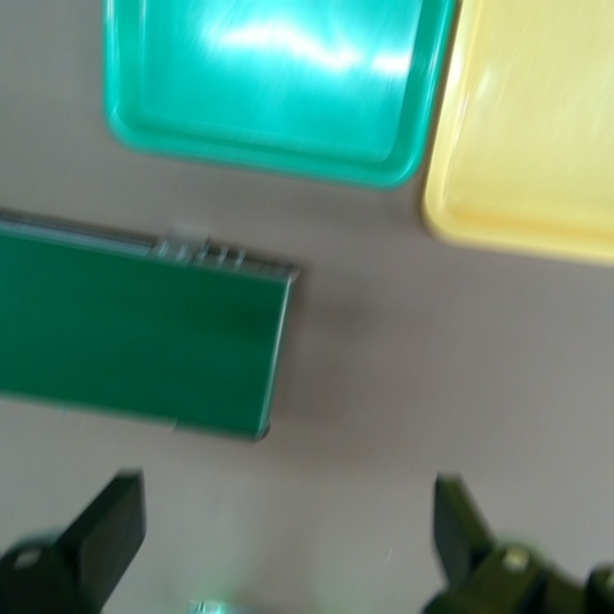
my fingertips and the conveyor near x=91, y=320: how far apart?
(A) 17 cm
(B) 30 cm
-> (B) 30 cm
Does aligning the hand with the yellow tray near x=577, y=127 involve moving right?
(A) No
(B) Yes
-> (B) Yes
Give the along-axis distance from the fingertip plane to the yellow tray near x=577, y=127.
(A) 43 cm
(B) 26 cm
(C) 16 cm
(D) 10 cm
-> (B) 26 cm
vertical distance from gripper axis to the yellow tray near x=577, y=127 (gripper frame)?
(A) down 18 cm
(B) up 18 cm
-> (B) up 18 cm
